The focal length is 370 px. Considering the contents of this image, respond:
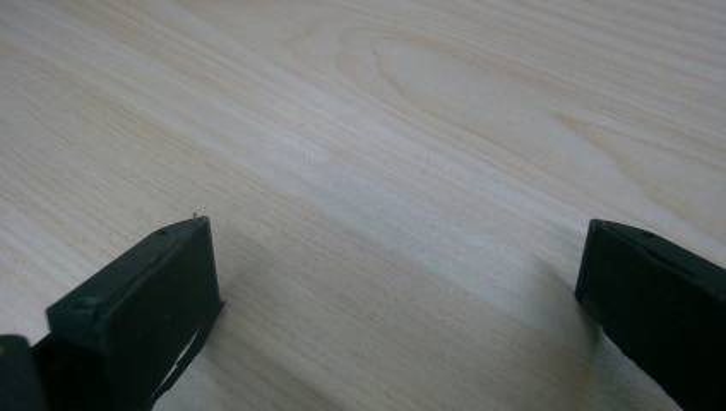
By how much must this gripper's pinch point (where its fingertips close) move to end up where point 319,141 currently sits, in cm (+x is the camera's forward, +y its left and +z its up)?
(0.6, 2.2, 2.7)

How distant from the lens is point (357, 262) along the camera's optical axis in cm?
9.9

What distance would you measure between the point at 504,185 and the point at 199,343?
92 millimetres

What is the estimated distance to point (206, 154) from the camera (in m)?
0.116

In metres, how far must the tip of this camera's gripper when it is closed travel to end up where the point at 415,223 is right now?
0.010

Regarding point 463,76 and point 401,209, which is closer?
point 401,209

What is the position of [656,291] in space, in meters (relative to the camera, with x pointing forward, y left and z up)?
(0.066, -0.053, -0.016)

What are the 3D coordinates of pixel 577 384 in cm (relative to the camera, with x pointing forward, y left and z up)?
(8.6, -5.0, -4.2)

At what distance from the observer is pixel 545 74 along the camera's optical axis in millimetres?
132

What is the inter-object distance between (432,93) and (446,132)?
1.7 cm

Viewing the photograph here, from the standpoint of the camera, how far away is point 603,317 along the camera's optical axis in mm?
83

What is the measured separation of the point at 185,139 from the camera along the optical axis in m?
0.119

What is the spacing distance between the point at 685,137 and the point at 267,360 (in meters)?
0.142

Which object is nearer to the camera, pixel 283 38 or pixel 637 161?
pixel 637 161

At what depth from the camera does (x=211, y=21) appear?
0.147 m

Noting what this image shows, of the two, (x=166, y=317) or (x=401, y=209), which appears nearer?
(x=166, y=317)

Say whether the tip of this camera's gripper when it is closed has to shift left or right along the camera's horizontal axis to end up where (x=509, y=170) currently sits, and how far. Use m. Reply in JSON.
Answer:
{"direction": "right", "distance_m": 0.036}

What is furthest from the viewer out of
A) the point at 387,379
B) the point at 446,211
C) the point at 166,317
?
the point at 446,211

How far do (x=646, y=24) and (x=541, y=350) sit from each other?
0.136 meters

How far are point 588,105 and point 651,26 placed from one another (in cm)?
5.4

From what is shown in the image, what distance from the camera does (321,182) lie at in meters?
0.111

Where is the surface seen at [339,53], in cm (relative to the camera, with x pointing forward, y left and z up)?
(13.7, 0.8, 5.6)

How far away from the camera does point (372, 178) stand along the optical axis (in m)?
0.112

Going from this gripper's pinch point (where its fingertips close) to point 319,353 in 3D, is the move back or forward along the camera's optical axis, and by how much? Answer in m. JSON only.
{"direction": "back", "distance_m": 0.023}

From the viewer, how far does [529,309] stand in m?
0.094

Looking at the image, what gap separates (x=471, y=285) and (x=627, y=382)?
4.0cm

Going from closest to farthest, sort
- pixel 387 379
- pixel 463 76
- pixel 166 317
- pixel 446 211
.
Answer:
pixel 166 317 → pixel 387 379 → pixel 446 211 → pixel 463 76
